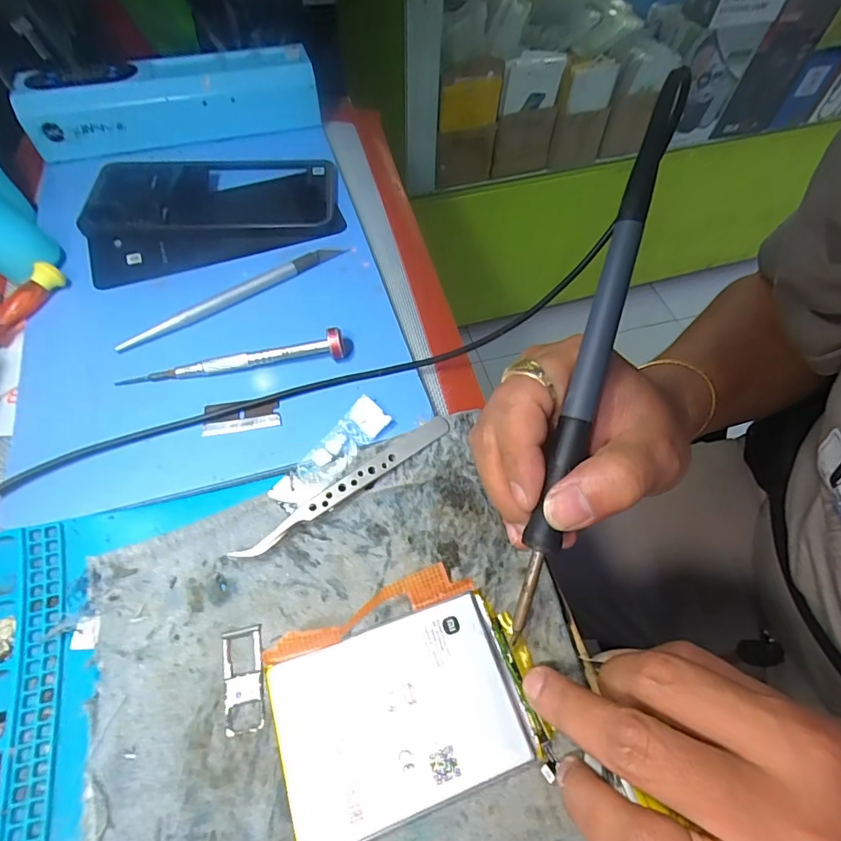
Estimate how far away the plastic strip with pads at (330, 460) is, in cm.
23.6
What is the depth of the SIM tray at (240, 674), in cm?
19.2
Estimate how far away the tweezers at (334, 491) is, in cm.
22.9
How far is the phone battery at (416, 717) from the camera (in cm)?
18.6
